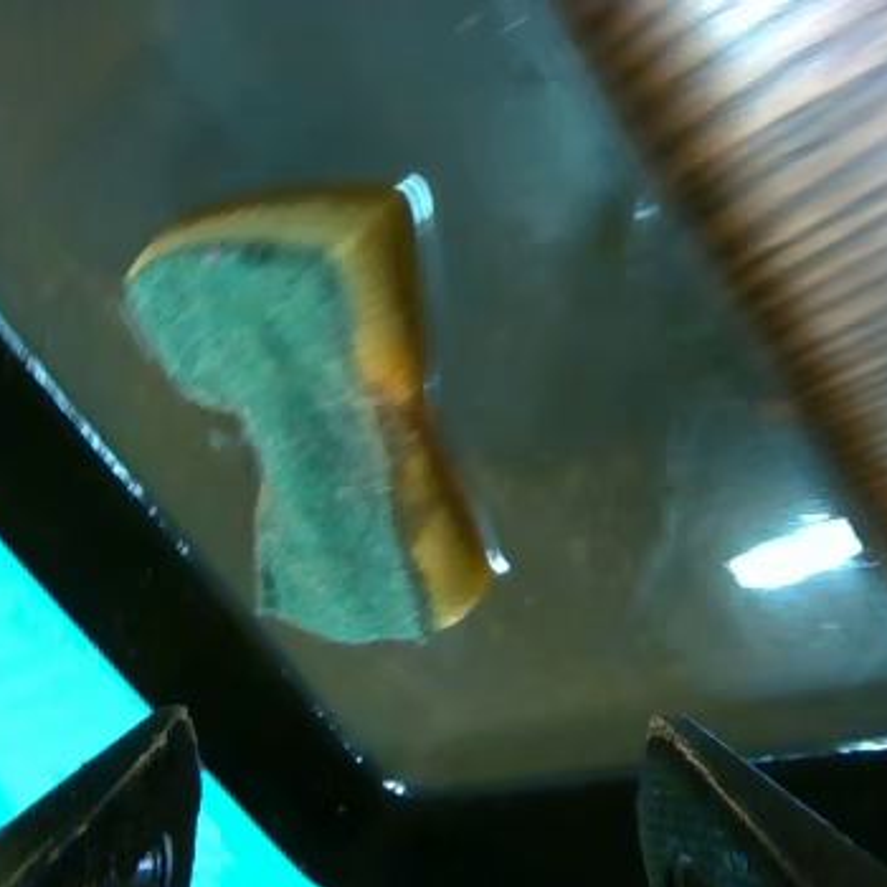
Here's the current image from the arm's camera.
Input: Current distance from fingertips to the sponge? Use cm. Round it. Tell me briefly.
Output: Distance is 8 centimetres.
